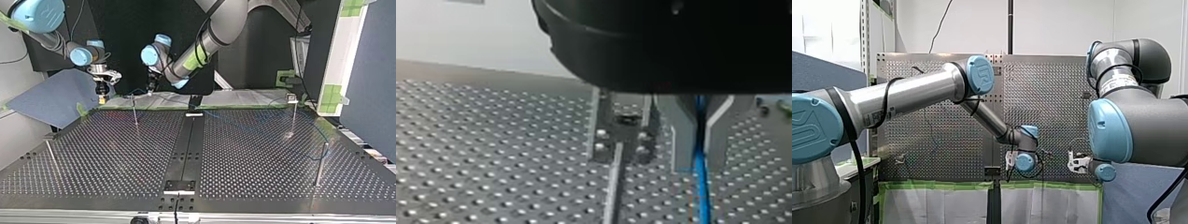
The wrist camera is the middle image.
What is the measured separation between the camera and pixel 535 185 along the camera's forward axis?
0.427 metres

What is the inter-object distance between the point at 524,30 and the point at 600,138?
883mm

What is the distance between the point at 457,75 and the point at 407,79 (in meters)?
0.052

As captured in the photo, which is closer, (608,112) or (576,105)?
(608,112)

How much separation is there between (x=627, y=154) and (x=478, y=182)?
0.204 m

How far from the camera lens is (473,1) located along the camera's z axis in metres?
1.084

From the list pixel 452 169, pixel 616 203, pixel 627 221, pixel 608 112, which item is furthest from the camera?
pixel 452 169

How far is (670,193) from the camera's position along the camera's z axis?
43.5 centimetres

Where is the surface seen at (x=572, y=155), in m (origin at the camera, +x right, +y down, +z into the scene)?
(-0.019, 0.038, 0.479)

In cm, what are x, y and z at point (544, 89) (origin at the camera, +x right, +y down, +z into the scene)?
(-5.5, -2.5, 61.7)

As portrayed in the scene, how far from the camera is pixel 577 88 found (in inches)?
24.98

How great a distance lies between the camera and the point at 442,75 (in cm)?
62.8

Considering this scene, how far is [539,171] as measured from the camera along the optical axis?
1.467 ft

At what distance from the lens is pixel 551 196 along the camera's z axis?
41.4cm

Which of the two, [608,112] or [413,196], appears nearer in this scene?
[608,112]

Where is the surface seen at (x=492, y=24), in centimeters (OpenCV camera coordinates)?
(-19.6, -17.1, 110.0)

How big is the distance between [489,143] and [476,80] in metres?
0.155

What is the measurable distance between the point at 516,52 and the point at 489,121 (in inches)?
23.96

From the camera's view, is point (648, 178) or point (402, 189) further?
point (648, 178)

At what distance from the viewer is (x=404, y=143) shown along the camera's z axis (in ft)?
1.549

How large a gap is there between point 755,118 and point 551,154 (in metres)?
0.261

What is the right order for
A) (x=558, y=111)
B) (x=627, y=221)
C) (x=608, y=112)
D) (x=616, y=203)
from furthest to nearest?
1. (x=558, y=111)
2. (x=627, y=221)
3. (x=616, y=203)
4. (x=608, y=112)

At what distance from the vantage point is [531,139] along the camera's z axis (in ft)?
1.644
